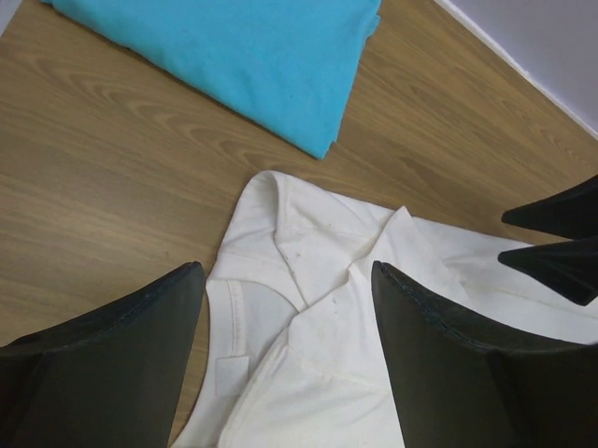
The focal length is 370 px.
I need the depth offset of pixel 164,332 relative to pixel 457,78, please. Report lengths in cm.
-36.6 centimetres
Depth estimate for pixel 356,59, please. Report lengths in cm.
36.4 centimetres
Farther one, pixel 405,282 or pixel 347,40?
Pixel 347,40
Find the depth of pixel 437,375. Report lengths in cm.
8.1 centimetres
